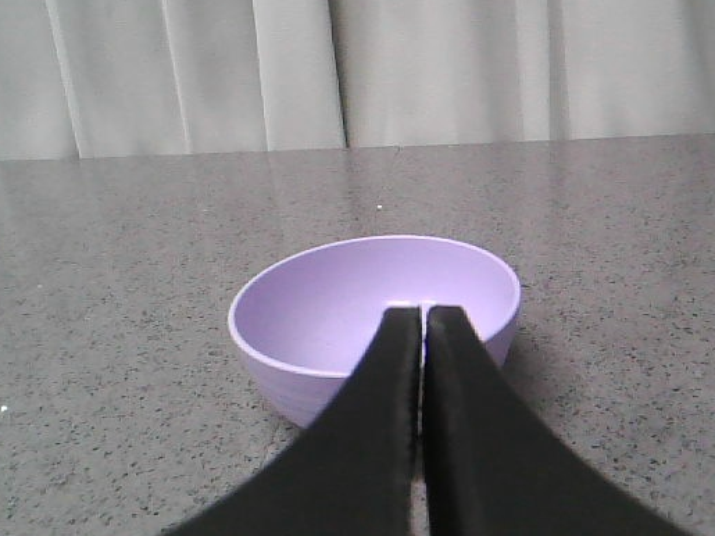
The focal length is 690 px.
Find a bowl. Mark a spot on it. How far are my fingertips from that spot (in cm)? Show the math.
Where the fingertips would meet: pixel (423, 357), depth ≈ 12.0 cm
Bowl: pixel (331, 303), depth ≈ 36.4 cm
Forward = object depth - fingertip depth = 36.4 - 12.0 = 24.4 cm
Right of the fingertips ≈ -4.9 cm
Down from the fingertips ≈ 3.2 cm
Total distance = √(forward² + right² + down²) = √(24.4² + (-4.9)² + 3.2²) = 25.1 cm
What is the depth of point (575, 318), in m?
0.40
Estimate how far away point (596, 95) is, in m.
0.77
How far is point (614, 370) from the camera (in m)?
0.35
